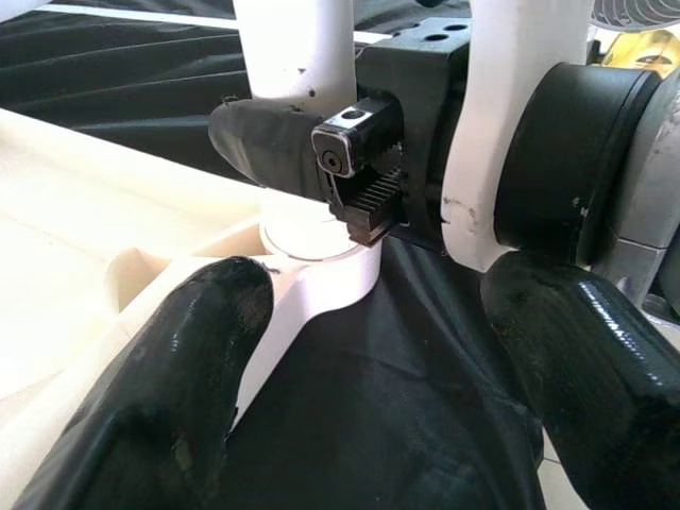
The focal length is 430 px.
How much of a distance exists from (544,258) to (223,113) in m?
0.121

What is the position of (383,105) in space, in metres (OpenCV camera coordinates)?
(0.009, -0.036, 0.103)

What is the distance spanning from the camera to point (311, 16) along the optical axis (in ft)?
0.430

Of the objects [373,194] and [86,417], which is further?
[373,194]

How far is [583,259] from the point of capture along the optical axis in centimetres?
9.3

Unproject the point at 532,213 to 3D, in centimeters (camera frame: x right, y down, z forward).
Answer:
(4.0, -0.9, 9.2)

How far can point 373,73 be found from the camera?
0.353 ft

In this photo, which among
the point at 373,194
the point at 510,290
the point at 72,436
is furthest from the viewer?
the point at 373,194

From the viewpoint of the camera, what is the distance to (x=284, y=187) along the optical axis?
0.475 feet

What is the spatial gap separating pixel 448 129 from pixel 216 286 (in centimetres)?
6.1

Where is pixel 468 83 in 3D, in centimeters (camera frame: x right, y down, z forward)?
(2.6, -3.6, 9.0)

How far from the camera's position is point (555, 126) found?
0.088 meters

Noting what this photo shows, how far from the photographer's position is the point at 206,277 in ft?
0.270

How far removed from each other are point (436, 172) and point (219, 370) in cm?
6.6

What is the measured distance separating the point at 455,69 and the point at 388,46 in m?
0.019

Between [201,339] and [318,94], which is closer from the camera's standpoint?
[201,339]

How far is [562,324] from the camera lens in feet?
0.227

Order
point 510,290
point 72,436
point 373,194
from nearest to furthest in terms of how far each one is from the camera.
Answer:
point 72,436 < point 510,290 < point 373,194

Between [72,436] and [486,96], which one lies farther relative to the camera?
[486,96]

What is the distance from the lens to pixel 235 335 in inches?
3.07

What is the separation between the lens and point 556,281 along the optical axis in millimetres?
75

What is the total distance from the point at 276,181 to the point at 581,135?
9.1 centimetres
